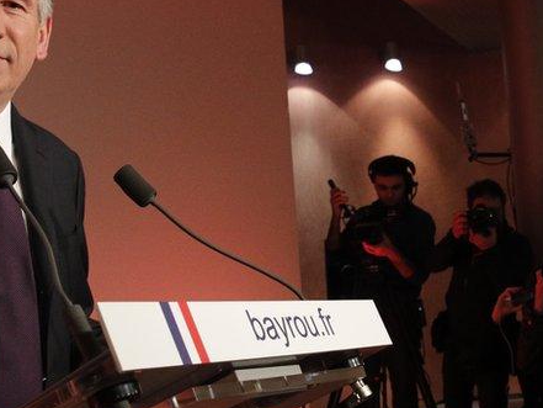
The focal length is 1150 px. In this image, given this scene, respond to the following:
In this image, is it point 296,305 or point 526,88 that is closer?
point 296,305

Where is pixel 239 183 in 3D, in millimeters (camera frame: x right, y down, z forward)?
(-126, -81, 4498)

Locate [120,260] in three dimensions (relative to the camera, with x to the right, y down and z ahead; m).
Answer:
(-0.55, 0.21, 4.15)

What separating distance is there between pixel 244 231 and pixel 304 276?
2609mm

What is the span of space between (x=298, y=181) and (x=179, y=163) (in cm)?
291

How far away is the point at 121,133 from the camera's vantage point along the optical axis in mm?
4243

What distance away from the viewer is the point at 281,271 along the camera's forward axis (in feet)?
14.9

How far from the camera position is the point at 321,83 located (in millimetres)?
7403

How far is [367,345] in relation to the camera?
1172mm

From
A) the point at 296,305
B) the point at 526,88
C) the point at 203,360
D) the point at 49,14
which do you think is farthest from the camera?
the point at 526,88

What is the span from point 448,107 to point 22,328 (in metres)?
6.55

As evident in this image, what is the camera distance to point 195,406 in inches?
40.4

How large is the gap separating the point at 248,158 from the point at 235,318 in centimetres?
355

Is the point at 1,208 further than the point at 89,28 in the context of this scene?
No

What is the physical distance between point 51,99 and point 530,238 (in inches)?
95.1

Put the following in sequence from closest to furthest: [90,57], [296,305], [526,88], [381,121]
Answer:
1. [296,305]
2. [90,57]
3. [526,88]
4. [381,121]

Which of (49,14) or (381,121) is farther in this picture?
(381,121)

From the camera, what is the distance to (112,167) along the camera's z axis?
4.19 m

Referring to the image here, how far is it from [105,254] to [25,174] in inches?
104

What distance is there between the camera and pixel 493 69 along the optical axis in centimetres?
766

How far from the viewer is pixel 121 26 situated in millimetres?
4306

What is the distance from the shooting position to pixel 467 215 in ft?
15.4

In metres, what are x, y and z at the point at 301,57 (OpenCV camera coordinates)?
(0.18, -0.91, 7.17)
